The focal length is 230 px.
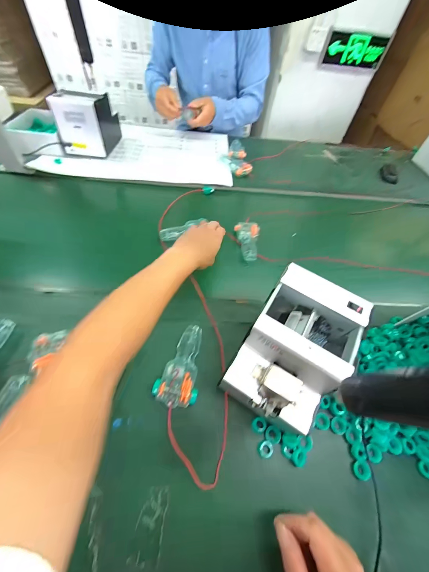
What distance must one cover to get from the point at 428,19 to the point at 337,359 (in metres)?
2.070

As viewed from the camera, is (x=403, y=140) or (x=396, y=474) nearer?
(x=396, y=474)

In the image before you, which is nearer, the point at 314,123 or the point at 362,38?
the point at 362,38

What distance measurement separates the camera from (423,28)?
1.279m

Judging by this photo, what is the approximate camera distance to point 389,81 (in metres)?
1.496

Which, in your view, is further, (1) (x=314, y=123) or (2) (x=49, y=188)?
(1) (x=314, y=123)

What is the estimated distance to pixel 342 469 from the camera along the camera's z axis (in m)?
0.336

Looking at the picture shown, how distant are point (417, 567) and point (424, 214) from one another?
1520 mm

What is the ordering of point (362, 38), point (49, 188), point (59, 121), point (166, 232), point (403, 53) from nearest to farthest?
point (166, 232)
point (59, 121)
point (49, 188)
point (362, 38)
point (403, 53)

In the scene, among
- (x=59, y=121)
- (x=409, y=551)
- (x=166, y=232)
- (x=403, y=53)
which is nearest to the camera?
(x=409, y=551)

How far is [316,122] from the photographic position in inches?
60.70

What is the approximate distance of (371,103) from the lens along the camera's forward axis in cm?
163.8

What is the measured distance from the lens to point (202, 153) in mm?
839

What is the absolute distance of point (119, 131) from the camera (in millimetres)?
795

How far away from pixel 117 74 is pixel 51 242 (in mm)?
1078

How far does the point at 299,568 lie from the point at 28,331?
0.490m

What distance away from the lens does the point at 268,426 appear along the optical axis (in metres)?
0.348

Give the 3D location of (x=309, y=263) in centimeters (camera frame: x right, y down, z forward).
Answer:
(26.8, -6.4, 65.7)

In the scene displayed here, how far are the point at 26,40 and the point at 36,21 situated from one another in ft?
0.388

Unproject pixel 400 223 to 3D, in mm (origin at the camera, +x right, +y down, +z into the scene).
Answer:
(1162, -387, 1450)

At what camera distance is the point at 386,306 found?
1.794ft

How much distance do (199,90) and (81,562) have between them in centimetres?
134.4

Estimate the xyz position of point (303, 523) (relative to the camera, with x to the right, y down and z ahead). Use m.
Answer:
(0.096, 0.256, 0.250)
